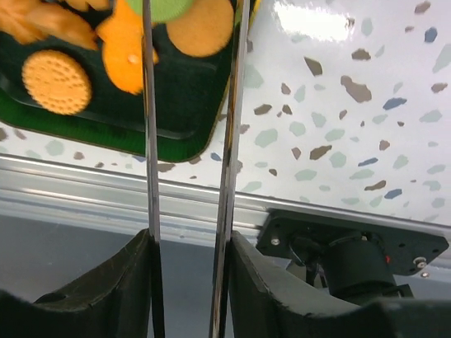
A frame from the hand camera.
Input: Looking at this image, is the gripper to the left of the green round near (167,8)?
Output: No
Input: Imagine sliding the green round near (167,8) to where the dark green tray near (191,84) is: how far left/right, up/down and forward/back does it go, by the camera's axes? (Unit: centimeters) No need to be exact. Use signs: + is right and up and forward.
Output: +1, -3, +5
